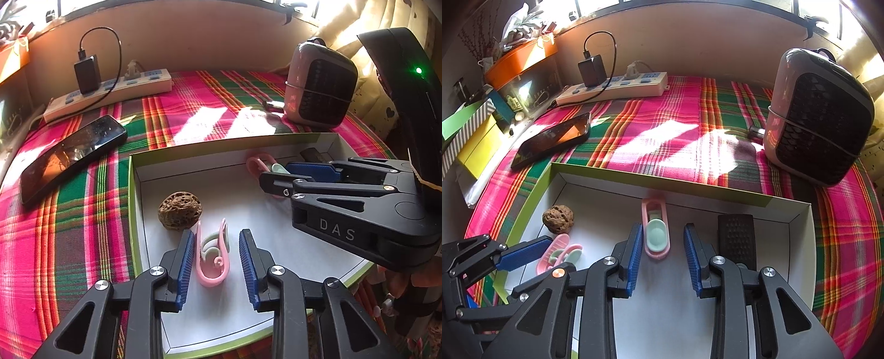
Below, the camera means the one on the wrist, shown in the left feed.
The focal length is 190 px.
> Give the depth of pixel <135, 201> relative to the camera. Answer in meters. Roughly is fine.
0.13m
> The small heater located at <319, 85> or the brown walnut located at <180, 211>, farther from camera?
the small heater
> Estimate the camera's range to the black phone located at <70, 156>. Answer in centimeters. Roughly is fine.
16cm
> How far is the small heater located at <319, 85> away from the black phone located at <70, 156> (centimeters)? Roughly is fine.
33cm
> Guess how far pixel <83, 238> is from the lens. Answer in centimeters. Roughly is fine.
12cm
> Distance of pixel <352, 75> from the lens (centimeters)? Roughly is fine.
19cm
